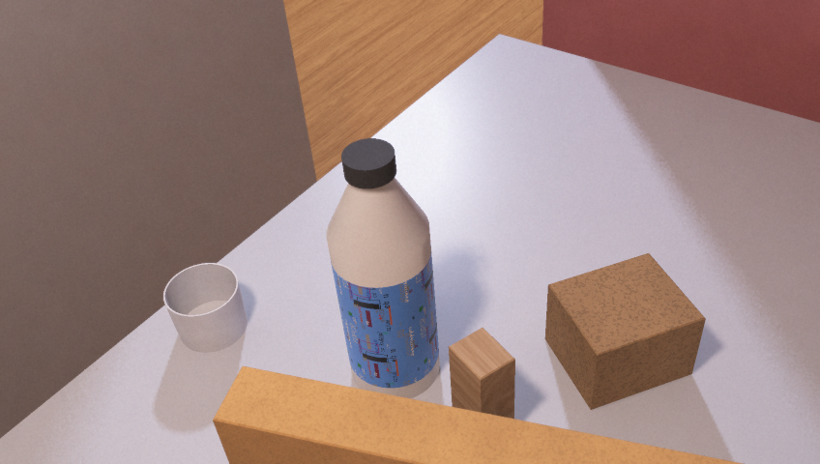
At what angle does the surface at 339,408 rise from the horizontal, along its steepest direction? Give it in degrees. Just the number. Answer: 0
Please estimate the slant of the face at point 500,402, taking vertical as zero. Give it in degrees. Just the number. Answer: 0
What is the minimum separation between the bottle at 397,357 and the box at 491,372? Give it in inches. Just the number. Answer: 1.2
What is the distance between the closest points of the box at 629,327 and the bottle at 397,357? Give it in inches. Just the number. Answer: 3.0
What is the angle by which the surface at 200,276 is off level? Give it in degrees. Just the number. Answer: 88
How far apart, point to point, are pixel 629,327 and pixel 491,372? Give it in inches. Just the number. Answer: 4.0
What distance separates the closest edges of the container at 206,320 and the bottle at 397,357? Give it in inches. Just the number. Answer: 3.4
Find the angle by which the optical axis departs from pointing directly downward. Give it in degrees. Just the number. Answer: 48
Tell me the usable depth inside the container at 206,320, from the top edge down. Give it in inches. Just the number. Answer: 1.5
